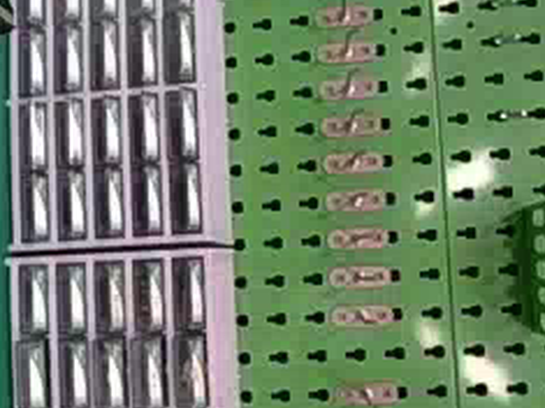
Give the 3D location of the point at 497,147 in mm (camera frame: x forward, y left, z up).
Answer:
(649, -288, 72)

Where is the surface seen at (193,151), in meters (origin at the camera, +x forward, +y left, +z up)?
(0.519, 0.081, 0.053)

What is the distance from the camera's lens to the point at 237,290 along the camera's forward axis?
0.655m

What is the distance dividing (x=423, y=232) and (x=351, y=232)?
0.096 meters

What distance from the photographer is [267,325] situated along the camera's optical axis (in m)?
0.647

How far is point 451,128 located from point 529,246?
0.582ft

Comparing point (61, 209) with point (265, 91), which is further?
point (265, 91)

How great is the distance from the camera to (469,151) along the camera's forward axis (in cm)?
65.3

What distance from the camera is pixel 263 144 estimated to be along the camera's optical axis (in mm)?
676

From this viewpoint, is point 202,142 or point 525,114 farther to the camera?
point 525,114

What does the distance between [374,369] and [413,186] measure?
0.241 meters

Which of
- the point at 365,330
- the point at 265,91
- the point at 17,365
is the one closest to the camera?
the point at 17,365

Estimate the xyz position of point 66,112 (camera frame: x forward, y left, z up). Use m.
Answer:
(0.543, 0.223, 0.099)

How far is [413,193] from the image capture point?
0.651 meters

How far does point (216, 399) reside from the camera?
0.502 m

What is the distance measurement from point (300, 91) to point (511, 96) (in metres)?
0.273

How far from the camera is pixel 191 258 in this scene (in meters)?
0.509

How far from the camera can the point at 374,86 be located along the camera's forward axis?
67.1cm

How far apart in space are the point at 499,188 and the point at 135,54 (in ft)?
1.556

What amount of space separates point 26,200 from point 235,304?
0.281 metres

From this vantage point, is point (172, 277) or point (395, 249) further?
point (395, 249)

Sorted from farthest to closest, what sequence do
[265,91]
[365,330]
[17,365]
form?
[265,91] → [365,330] → [17,365]

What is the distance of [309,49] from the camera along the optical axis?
2.247 ft
